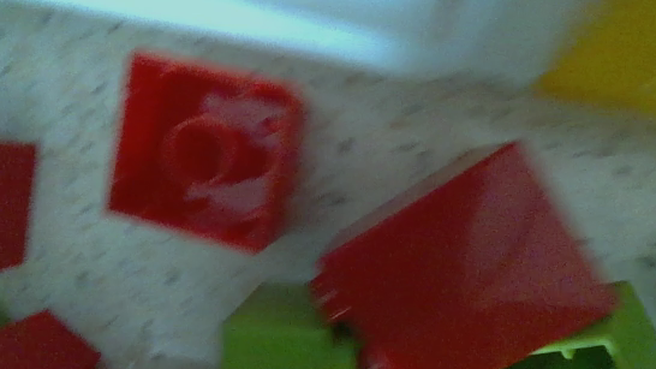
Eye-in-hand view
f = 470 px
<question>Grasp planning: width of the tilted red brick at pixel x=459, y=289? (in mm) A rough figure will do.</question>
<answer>A grasp on the tilted red brick at pixel x=459, y=289 requires a jaw opening of about 38 mm.</answer>
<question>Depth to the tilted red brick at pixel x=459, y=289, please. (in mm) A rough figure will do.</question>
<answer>As far as I can tell, the tilted red brick at pixel x=459, y=289 is 77 mm from the camera.</answer>
